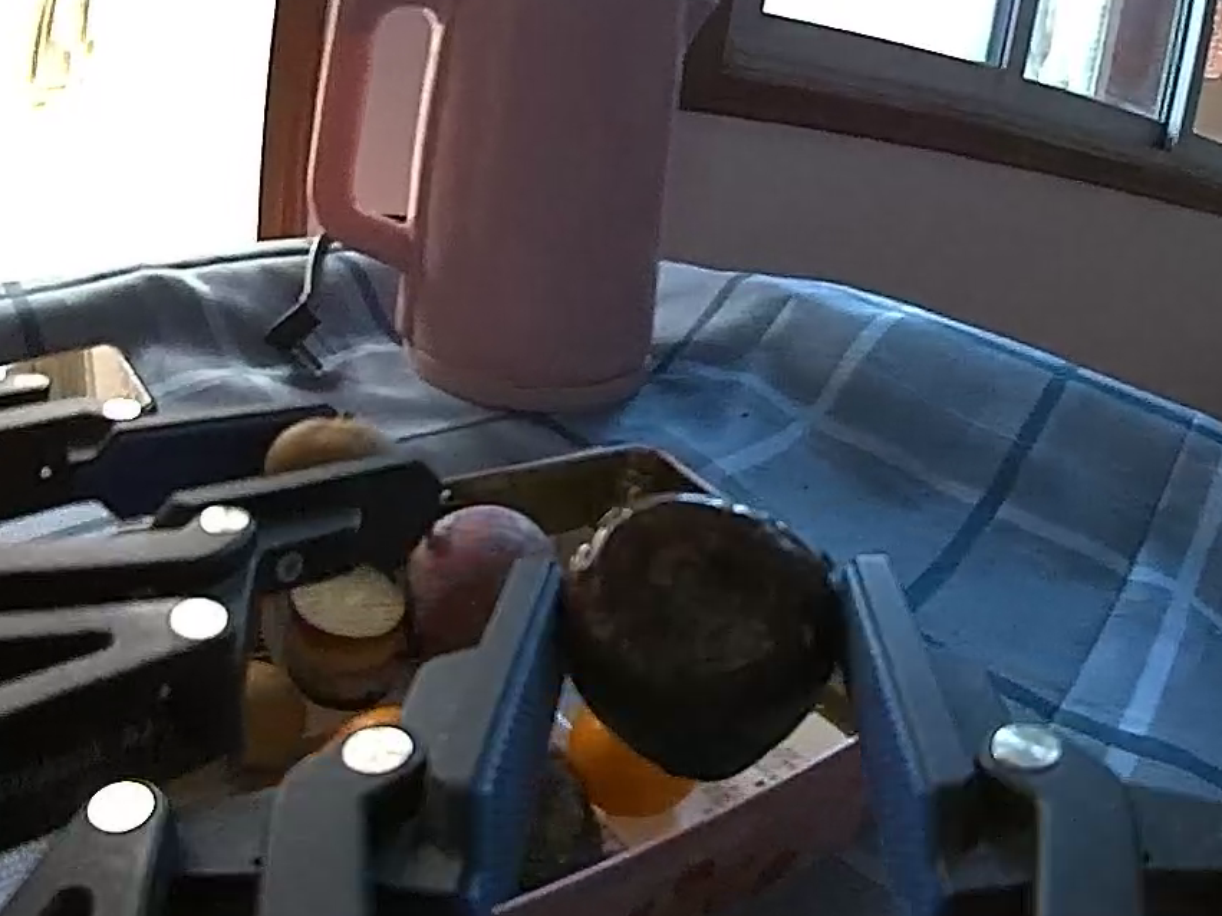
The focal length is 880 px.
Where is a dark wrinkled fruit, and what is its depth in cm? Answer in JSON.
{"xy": [701, 641], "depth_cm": 10.7}
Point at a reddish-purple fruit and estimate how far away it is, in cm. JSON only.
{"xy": [478, 547], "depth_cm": 23.5}
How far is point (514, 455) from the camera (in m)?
0.379
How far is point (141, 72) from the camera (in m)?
1.025
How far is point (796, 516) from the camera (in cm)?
37.3
